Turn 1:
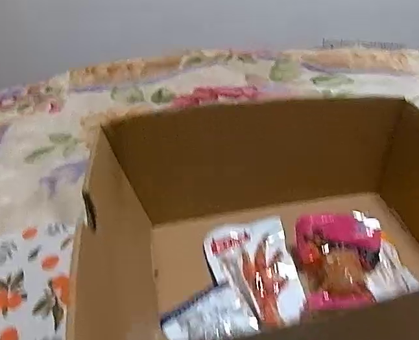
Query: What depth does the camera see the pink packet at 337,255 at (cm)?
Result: Around 32 centimeters
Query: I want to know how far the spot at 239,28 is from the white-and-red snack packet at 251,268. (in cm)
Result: Around 154 centimeters
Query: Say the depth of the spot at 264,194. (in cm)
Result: Around 42 centimeters
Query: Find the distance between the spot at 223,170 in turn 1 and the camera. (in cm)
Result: Around 40 centimeters
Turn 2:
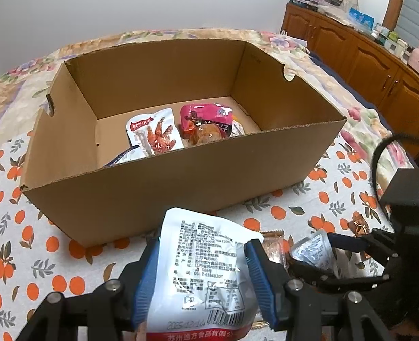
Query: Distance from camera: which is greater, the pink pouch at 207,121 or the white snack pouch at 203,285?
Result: The pink pouch
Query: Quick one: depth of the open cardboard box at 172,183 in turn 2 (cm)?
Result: Around 16 centimeters
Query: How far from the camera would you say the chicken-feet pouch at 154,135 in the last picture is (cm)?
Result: Around 29 centimeters
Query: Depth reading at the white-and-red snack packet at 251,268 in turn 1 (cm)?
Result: Around 33 centimeters
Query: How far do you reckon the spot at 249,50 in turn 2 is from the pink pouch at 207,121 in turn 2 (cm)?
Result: Around 16 centimeters
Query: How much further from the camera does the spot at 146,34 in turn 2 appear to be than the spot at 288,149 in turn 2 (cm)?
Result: Around 51 centimeters
